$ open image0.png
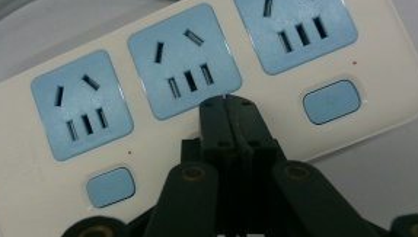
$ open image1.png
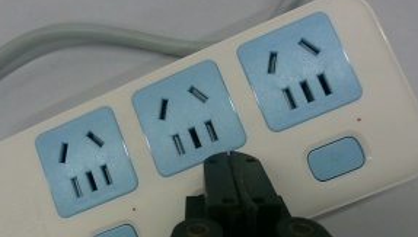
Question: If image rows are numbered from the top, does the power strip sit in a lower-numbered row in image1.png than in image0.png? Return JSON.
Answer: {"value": "no"}

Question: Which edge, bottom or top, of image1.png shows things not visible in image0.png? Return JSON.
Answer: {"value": "top"}

